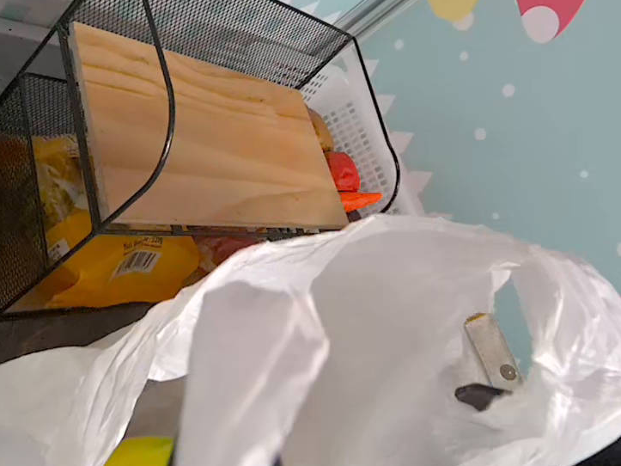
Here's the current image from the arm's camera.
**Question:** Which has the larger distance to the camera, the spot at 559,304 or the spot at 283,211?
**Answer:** The spot at 283,211 sits farther back.

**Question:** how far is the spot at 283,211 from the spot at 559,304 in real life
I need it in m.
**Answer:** It comes to 0.296 m.

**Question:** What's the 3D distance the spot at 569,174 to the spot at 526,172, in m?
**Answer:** Around 0.047 m, point to point.

